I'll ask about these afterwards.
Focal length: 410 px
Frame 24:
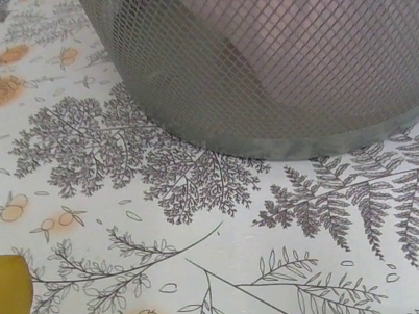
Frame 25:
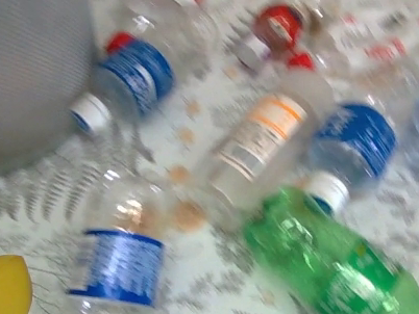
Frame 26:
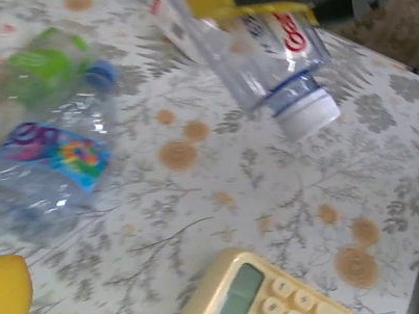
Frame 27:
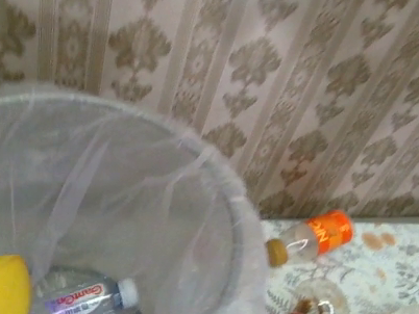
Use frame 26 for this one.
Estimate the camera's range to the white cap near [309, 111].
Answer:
The camera sees the white cap near [309, 111] at a depth of 20.3 cm.
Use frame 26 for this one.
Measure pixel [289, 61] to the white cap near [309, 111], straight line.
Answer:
Between pixel [289, 61] and the white cap near [309, 111], the distance is 2.7 cm.
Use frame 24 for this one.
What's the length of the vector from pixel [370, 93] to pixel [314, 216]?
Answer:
The distance from pixel [370, 93] to pixel [314, 216] is 5.7 cm.
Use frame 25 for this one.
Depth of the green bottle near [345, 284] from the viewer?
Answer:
From where the picture was taken, the green bottle near [345, 284] is about 25.4 cm away.
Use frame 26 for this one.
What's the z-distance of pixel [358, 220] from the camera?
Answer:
From where the picture was taken, pixel [358, 220] is about 40.4 cm away.
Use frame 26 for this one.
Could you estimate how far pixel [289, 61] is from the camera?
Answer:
The camera sees pixel [289, 61] at a depth of 19.9 cm.
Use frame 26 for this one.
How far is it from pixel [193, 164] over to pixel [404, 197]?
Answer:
In the real scene, pixel [193, 164] and pixel [404, 197] are separated by 22.8 cm, point to point.
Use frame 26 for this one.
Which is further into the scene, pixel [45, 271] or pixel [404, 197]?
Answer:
Comparing how far pixel [45, 271] and pixel [404, 197] are from the camera, the farther is pixel [404, 197].
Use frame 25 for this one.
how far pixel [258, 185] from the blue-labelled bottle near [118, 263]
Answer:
A straight line from pixel [258, 185] to the blue-labelled bottle near [118, 263] would be 11.2 cm long.
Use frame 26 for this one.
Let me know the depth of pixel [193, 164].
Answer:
The distance from the camera to pixel [193, 164] comes out to 41.9 cm.
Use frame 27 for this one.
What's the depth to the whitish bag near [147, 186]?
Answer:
The scene depth at the whitish bag near [147, 186] is 39.8 cm.
